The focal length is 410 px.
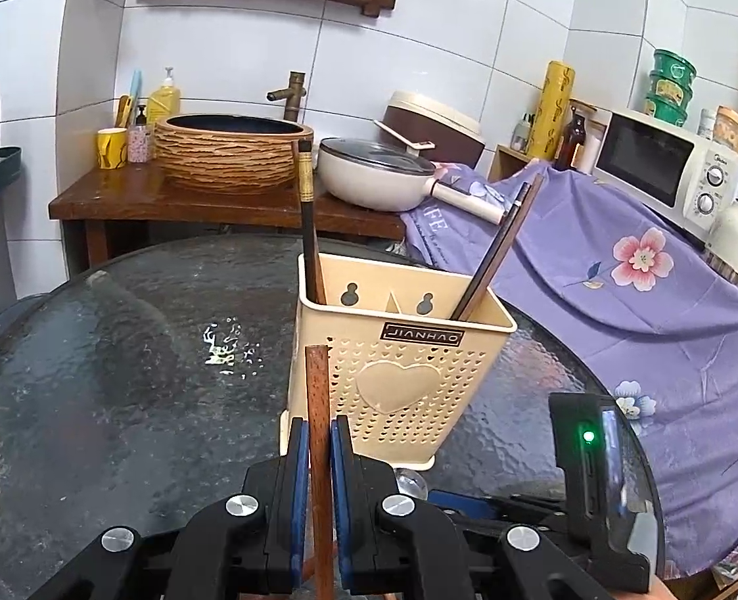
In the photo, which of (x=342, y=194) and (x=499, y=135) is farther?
(x=499, y=135)

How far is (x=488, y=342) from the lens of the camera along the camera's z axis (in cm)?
25.6

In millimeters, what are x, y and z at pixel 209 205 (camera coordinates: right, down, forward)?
(-321, -197, 761)

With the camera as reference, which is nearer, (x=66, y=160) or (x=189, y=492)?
(x=189, y=492)

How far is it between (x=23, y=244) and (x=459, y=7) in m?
1.453

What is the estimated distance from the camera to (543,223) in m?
0.995

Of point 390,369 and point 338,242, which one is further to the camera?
point 338,242

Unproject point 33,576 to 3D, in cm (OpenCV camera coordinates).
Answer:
(-21.7, 18.3, 14.6)

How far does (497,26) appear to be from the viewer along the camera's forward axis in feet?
3.646

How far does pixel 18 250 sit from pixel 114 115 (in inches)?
19.61

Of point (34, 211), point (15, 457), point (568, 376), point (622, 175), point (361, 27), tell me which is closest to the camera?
point (15, 457)

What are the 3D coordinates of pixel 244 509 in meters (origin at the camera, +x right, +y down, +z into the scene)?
(-0.024, 0.042, 0.070)

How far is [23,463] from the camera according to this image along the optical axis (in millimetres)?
213

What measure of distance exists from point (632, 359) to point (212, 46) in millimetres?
1333

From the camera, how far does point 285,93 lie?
0.986 metres

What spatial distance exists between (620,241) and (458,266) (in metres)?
0.428

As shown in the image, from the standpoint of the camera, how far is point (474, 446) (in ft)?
1.214

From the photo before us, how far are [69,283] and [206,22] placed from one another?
924mm

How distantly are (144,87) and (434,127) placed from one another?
2.788 ft

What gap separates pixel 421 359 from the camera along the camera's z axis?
25.5 centimetres

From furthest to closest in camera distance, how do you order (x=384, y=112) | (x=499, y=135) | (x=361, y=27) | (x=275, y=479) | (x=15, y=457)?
1. (x=499, y=135)
2. (x=384, y=112)
3. (x=361, y=27)
4. (x=15, y=457)
5. (x=275, y=479)

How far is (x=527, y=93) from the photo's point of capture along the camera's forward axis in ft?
4.172

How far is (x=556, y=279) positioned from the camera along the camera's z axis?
0.863 m
